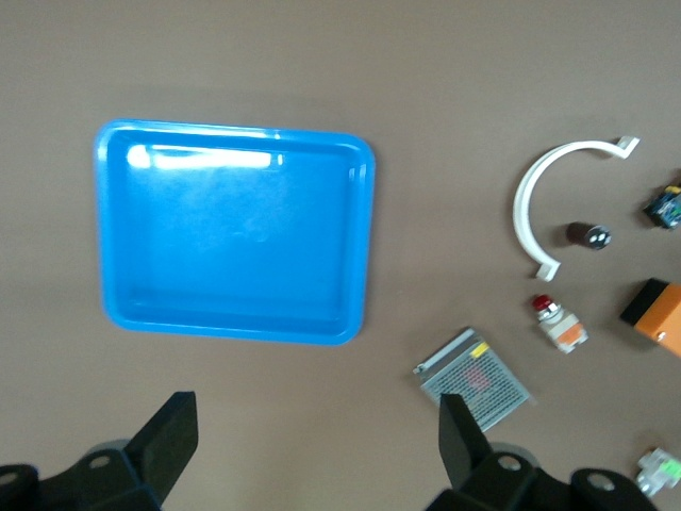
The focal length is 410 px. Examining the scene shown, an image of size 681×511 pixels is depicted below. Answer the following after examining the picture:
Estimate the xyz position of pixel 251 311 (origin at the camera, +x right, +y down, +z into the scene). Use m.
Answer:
(-0.124, 0.069, 0.556)

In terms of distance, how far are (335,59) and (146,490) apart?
0.500 meters

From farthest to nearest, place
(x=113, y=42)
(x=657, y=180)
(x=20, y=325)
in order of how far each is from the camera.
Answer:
(x=20, y=325)
(x=657, y=180)
(x=113, y=42)

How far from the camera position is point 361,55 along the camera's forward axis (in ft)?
1.614

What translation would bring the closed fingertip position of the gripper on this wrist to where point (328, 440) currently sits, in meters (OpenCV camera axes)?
(-0.012, 0.199, 0.433)

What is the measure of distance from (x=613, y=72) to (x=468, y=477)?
0.564 metres

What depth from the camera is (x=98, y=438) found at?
1.958 feet

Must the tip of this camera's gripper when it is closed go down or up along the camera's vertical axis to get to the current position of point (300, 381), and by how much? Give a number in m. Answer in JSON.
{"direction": "down", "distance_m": 0.108}

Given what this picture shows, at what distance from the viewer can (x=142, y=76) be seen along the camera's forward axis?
1.629 ft

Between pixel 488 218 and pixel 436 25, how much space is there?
0.242 metres

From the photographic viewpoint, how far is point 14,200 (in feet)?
1.730

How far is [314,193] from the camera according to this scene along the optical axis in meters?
0.524

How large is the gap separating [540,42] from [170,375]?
643 millimetres

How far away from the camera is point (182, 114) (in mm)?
506

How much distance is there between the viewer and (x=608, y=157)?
515mm

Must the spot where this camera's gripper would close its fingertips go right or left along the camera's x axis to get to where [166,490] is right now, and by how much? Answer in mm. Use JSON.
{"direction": "left", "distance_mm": 44}

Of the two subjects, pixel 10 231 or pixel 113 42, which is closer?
pixel 113 42

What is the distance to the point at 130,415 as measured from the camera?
58.9 cm

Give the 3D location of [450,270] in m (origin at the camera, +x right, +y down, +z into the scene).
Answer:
(0.141, 0.014, 0.545)

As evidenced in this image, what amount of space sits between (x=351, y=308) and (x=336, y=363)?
0.095 meters

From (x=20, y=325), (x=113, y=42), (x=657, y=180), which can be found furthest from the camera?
(x=20, y=325)

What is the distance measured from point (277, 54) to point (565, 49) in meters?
0.346

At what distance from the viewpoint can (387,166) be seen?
0.518m

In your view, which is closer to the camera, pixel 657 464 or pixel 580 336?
pixel 580 336

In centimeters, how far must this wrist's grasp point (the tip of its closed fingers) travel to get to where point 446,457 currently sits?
5.2

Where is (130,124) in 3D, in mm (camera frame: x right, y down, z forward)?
(-252, -160, 482)

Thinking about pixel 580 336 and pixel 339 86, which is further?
pixel 580 336
